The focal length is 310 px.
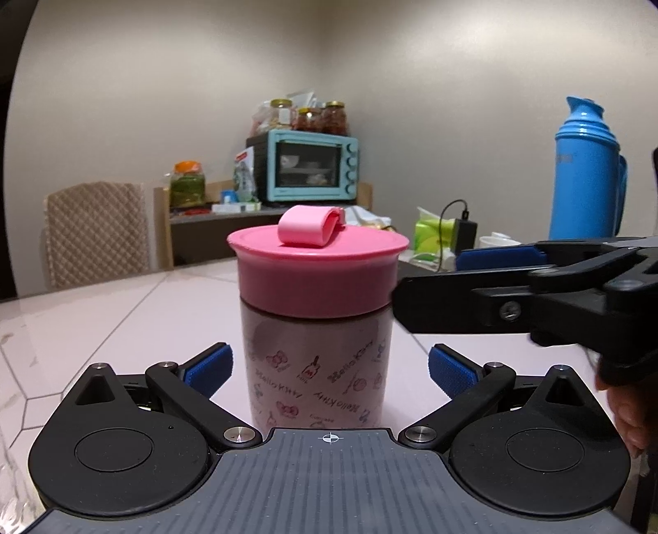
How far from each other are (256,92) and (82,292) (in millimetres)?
1199

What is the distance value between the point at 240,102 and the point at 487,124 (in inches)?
40.36

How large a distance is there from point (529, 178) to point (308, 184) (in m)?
0.851

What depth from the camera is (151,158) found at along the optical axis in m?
1.038

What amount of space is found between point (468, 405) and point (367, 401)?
0.087 meters

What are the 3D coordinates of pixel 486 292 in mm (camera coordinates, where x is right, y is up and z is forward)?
(42, -5, 75)

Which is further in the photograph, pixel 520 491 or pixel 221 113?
pixel 221 113

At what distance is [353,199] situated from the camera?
1.358 meters

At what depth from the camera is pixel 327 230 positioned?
139 millimetres

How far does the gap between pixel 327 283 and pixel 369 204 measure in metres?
1.249

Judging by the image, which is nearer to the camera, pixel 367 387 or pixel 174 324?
pixel 367 387

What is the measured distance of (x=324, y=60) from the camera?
136.2 cm

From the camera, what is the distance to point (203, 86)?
1.077m

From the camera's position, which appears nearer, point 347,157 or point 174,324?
point 174,324

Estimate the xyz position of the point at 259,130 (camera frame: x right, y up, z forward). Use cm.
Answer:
(-29.3, 59.7, 118.1)

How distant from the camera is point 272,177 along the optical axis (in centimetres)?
111.9

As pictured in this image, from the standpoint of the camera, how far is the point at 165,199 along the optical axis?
32.80 inches

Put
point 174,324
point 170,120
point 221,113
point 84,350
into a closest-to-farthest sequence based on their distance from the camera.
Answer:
point 84,350 < point 174,324 < point 170,120 < point 221,113

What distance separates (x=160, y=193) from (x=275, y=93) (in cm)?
71.2

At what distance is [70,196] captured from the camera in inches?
30.71

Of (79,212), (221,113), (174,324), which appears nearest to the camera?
(174,324)

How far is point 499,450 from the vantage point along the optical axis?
0.151ft

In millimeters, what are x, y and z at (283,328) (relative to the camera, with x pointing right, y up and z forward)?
(-19, -24, 128)
